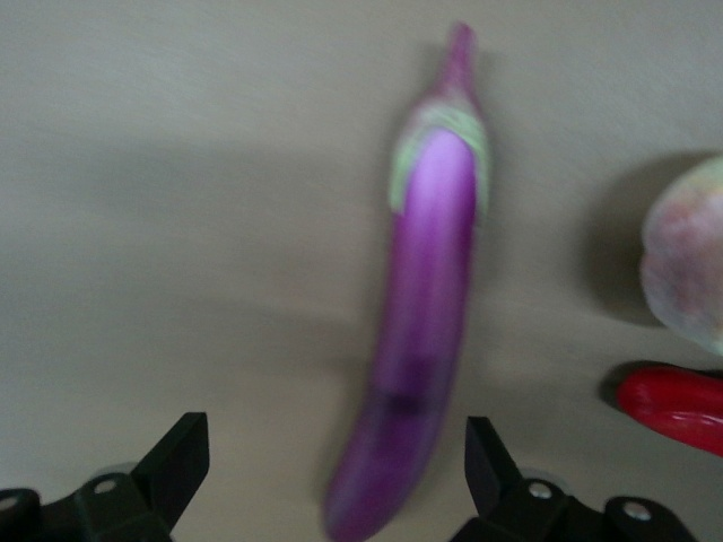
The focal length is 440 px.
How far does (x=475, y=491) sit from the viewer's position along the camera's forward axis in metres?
0.137

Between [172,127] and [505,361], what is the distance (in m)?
0.200

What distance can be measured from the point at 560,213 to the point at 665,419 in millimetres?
104

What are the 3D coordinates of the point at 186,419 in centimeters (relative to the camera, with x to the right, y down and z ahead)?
(-5.8, 4.7, 14.1)

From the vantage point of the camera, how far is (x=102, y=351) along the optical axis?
0.829 ft

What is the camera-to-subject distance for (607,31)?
0.174 m

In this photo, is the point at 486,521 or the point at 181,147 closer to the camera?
the point at 486,521

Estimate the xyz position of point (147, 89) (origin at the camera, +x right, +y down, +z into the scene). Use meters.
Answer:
(-0.104, -0.089, 0.208)

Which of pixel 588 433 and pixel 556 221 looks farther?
pixel 588 433

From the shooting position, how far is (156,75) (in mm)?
206

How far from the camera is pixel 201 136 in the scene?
210 millimetres

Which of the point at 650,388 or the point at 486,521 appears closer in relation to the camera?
the point at 486,521

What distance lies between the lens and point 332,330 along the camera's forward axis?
0.746 ft

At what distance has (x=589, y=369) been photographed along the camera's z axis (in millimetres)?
213

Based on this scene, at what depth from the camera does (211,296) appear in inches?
9.14

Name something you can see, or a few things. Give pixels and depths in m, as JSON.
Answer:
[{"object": "chili", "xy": [676, 407], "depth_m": 0.193}, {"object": "eggplant", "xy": [430, 294], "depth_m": 0.178}]

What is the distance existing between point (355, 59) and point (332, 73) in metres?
0.012

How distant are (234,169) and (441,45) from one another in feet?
0.361
